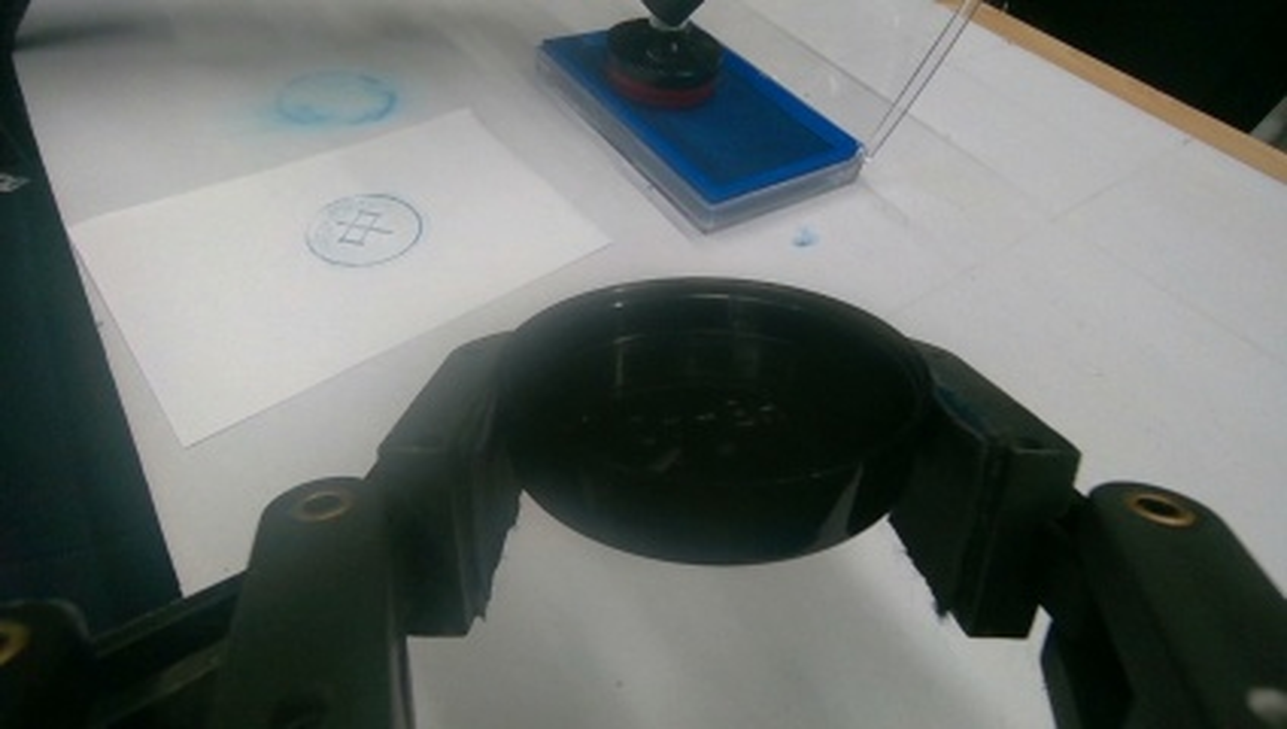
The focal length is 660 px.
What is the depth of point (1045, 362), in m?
0.23
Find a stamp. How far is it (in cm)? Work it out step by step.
Pixel: (368, 226)
Opposite edges: (308, 230), (420, 230)
Size in pixels = 420 - 308 = 112 px
Actual size ~ 3.8 cm
Depth = focal length * actual size / size in pixels = 660 * 3.8 / 112 = 22.4 cm
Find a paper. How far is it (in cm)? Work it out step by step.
Pixel: (286, 268)
Opposite edges: (126, 339), (509, 155)
Size in pixels = sqrt((509 - 126)**2 + (339 - 155)**2) = 425 px
Actual size ~ 14.8 cm
Depth = focal length * actual size / size in pixels = 660 * 14.8 / 425 = 23.0 cm
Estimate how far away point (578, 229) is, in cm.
25.0
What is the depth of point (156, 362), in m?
0.19
